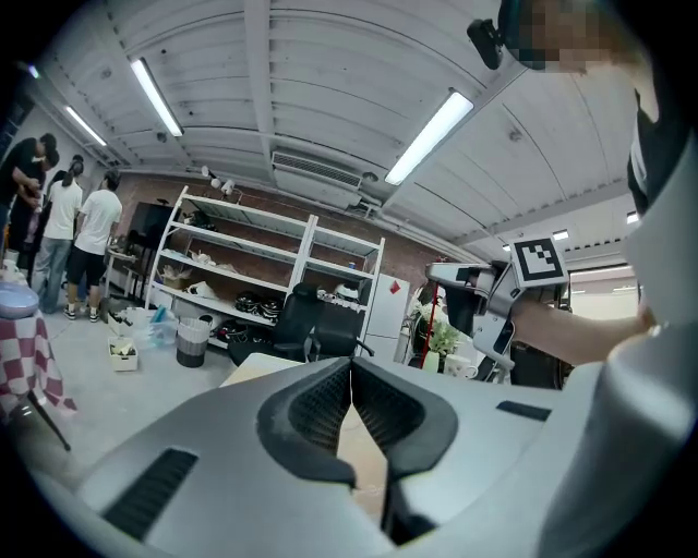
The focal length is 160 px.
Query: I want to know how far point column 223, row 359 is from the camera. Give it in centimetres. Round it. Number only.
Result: 155
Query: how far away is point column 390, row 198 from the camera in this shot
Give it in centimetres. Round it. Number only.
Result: 234
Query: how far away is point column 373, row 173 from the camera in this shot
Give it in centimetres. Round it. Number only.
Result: 170
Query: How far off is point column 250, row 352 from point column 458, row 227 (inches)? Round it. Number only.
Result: 147
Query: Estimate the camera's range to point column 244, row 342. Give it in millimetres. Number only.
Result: 1262
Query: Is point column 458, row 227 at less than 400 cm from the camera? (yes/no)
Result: Yes.
